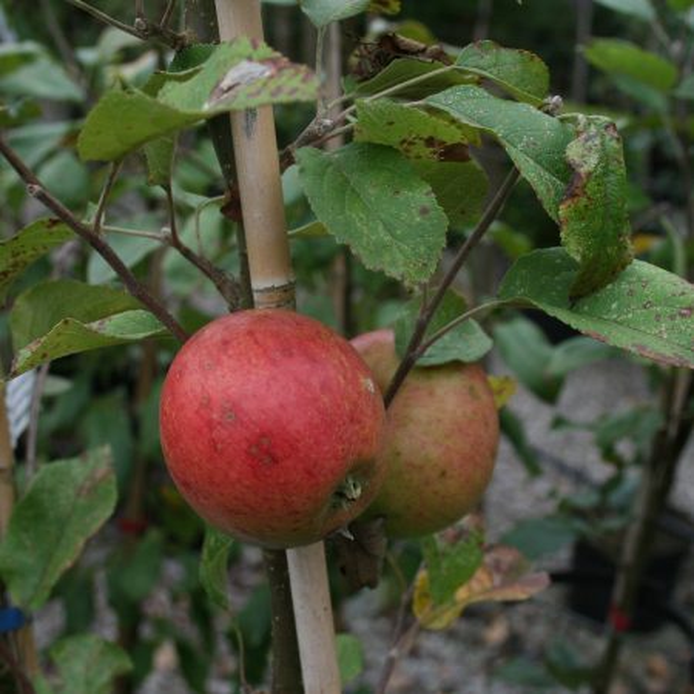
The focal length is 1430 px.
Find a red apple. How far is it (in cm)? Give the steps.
Location: (273, 426)
Edges: (215, 321), (326, 534)
Apparent span = √((326 - 215)² + (534 - 321)²) = 240 px
Physical span ≈ 7.4 cm
Distance = focal length · physical span / apparent span = 1430 · 7.4 / 240 = 44.1 cm
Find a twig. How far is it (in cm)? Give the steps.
Location: (449, 281)
Edges: (384, 401), (514, 167)
Apparent span = √((514 - 384)² + (401 - 167)²) = 268 px
Physical span ≈ 9.1 cm
Distance = focal length · physical span / apparent span = 1430 · 9.1 / 268 = 48.6 cm
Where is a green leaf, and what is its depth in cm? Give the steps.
Location: (192, 97)
Edges: (77, 141), (303, 67)
Apparent span = √((303 - 77)² + (141 - 67)²) = 238 px
Physical span ≈ 6.5 cm
Distance = focal length · physical span / apparent span = 1430 · 6.5 / 238 = 39.1 cm
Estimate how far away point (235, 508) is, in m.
0.444
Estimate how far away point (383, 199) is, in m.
0.453
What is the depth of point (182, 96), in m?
0.397
